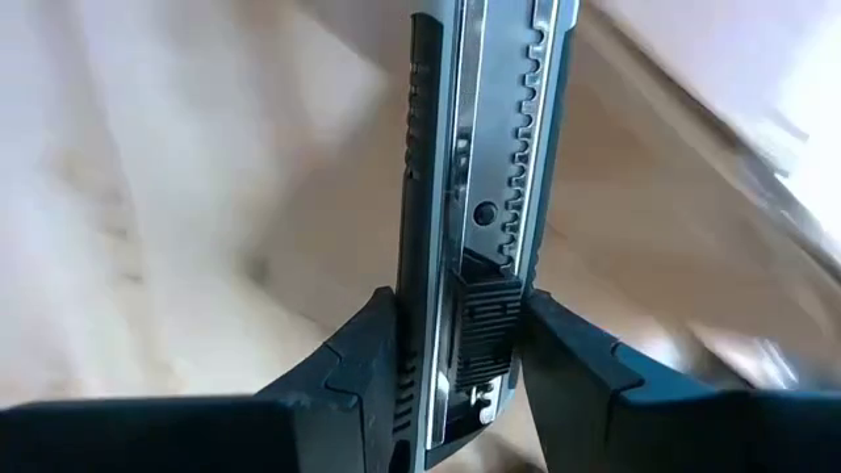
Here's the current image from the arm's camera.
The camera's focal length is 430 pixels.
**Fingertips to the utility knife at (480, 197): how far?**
That's about 3.4 cm.

